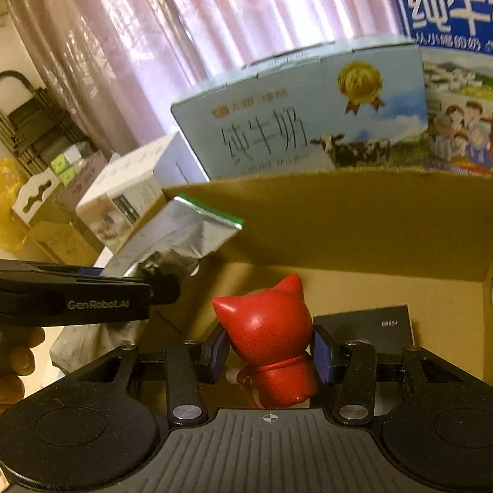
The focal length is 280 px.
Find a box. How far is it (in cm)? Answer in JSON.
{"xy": [341, 103], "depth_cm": 24.7}
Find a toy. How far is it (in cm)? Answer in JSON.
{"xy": [269, 324], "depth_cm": 11.2}
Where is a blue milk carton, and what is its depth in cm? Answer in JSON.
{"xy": [482, 132], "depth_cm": 24.0}
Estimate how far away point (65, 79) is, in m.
1.05
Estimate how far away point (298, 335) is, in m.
0.12
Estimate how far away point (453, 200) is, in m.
0.17
